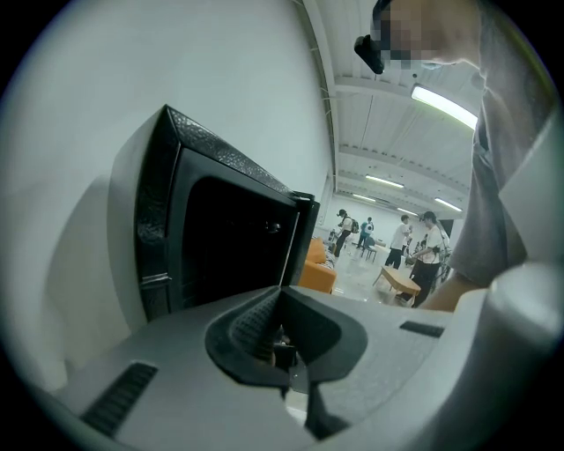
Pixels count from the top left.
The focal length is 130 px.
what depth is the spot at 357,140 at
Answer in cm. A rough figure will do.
230 centimeters
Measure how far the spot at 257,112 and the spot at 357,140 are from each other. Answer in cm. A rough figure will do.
271 centimeters
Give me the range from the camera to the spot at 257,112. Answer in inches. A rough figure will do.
23 inches
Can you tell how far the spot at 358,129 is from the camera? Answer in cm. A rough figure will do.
198 centimeters
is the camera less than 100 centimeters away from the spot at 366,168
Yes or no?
no
